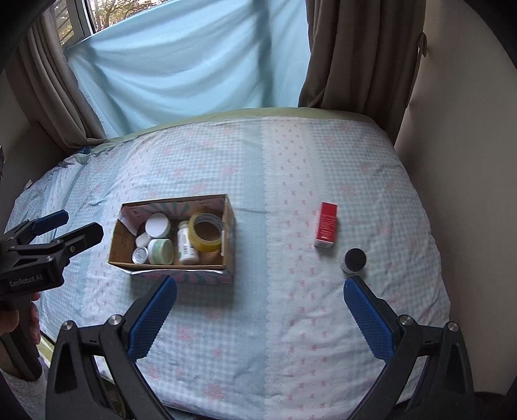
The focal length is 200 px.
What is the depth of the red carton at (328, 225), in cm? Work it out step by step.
Actual size ≈ 4.7 cm
Edge pixels: (317, 224), (337, 227)
Size in the image = √((337 - 317)² + (227 - 224)²) = 20 px
Depth = focal length · actual size / size in the image = 200 · 4.7 / 20 = 47.0 cm
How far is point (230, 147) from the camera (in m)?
0.62
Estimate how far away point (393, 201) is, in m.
0.48
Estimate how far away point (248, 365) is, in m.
0.34
